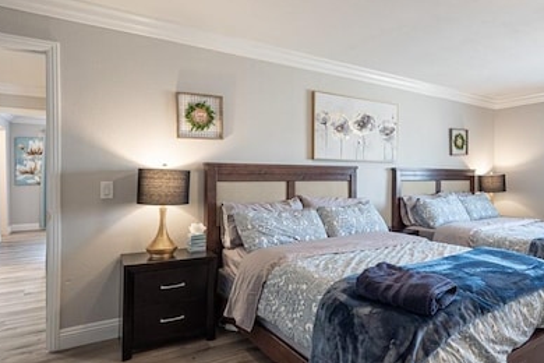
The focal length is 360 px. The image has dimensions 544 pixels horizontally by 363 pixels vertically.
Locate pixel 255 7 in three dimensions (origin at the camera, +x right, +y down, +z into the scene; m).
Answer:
(-0.09, -1.27, 2.67)

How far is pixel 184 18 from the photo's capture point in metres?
2.98

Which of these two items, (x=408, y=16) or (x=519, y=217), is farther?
(x=519, y=217)

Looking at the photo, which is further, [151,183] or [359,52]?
[359,52]

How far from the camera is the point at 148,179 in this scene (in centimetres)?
279

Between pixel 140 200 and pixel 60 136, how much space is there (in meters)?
0.73

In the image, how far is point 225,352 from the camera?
2688mm

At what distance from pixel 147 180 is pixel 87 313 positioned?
3.66 feet

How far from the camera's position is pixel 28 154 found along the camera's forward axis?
8.57 meters

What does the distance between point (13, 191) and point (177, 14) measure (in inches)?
290

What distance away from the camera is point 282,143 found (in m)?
3.64

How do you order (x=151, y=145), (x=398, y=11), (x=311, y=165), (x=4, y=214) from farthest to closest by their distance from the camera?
(x=4, y=214)
(x=311, y=165)
(x=151, y=145)
(x=398, y=11)

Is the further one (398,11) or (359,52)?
(359,52)

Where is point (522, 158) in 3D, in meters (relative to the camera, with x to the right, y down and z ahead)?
(3.75, -0.35, 4.88)

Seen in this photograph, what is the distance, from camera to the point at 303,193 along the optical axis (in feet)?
12.1

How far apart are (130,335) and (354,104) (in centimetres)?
302

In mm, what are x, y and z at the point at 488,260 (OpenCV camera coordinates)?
(1378, 498, 2111)

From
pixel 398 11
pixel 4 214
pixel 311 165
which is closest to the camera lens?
pixel 398 11

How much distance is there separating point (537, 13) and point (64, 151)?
142 inches

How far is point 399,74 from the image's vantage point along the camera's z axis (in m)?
4.14

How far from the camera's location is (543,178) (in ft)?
15.1

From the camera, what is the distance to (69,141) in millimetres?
2889

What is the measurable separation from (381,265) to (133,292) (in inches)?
68.3
